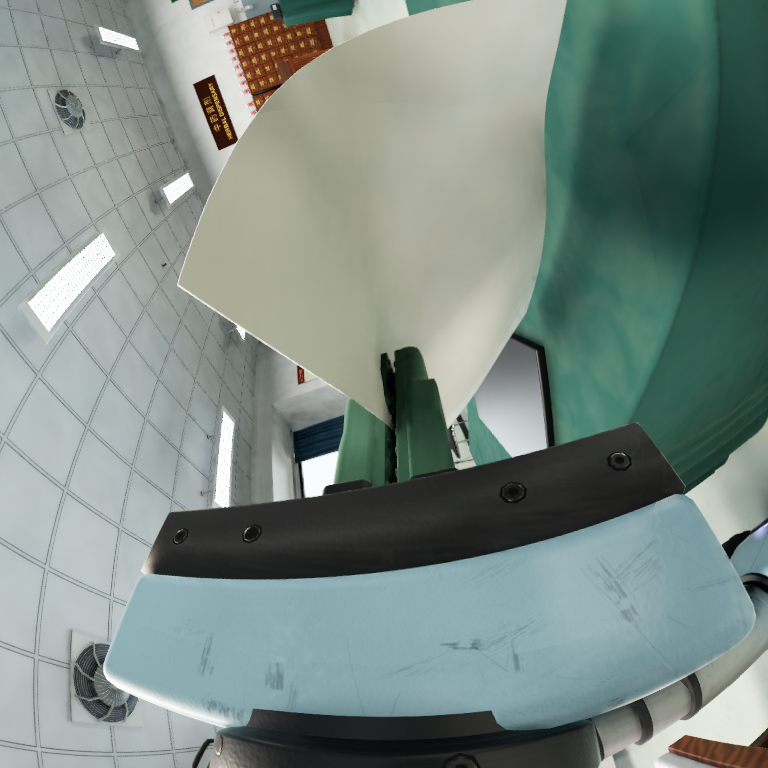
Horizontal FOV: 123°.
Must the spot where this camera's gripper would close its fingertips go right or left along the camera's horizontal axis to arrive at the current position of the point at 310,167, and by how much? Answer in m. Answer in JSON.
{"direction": "left", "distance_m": 0.021}

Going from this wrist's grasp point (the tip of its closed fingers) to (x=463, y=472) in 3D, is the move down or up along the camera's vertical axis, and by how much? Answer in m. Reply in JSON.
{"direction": "down", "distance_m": 0.022}

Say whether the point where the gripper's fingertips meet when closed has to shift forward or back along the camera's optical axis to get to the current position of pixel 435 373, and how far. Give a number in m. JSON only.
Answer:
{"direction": "forward", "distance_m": 0.065}

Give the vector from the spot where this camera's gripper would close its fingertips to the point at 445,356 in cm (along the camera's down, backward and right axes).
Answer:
(-1.1, -6.0, 3.2)

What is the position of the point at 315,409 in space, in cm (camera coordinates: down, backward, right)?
(45.9, -634.5, -123.2)

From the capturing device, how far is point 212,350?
504.0 centimetres

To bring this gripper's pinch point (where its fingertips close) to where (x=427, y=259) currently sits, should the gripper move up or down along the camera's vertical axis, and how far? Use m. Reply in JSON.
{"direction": "up", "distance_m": 0.050}

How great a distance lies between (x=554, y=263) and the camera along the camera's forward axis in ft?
0.92

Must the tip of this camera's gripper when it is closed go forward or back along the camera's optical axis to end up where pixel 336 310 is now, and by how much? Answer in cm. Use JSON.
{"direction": "back", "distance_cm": 7.0}

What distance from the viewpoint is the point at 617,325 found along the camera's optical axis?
22.2 cm

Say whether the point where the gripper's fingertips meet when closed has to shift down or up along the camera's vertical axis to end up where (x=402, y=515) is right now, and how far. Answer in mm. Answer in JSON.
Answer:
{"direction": "down", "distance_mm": 29}

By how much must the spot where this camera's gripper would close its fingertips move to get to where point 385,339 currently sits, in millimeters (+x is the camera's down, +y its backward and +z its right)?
(-14, -3, -5)

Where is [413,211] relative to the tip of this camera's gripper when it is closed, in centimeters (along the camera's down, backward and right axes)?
(-6.0, 2.8, 0.6)

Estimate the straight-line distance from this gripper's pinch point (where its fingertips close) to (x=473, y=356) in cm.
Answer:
9.4

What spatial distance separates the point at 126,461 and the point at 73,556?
1.08m

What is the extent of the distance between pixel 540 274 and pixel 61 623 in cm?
281.1

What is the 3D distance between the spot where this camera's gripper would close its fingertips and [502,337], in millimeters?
134

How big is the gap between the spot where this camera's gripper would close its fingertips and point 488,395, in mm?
482

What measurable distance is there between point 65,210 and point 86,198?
44.5cm

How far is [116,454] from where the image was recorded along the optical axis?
240.8 centimetres
